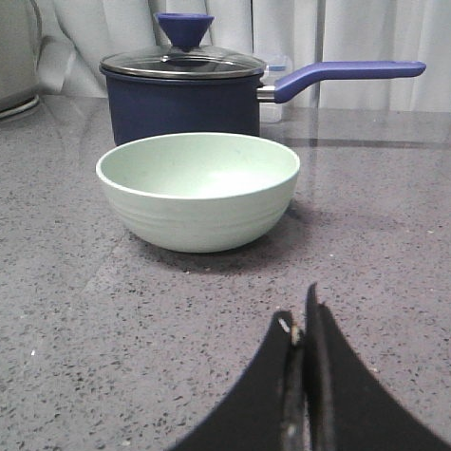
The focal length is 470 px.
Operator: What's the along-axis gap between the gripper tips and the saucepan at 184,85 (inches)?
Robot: Approximately 13.6 in.
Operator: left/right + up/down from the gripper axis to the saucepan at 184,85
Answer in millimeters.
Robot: Go 106 mm left and 32 mm up.
